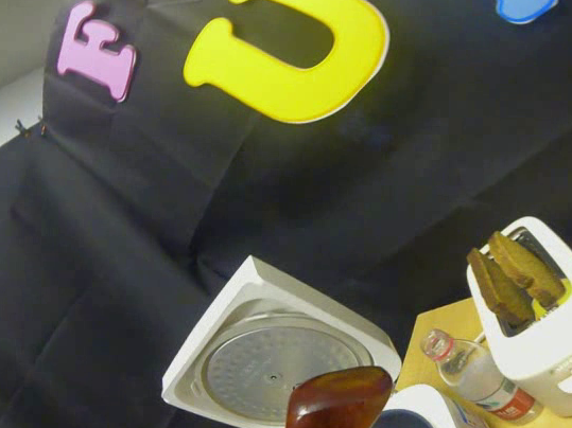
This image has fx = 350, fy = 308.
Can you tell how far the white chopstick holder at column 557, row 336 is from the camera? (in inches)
7.7
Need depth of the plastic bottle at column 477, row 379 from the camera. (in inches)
9.9
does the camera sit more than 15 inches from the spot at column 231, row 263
yes
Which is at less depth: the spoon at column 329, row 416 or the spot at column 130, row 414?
spoon at column 329, row 416
